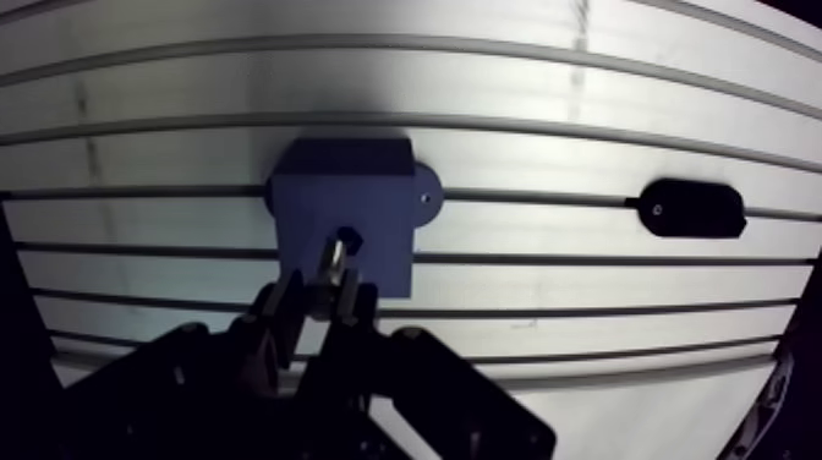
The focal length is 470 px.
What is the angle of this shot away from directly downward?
27 degrees.
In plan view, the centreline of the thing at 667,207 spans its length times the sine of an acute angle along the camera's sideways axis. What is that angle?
88 degrees.
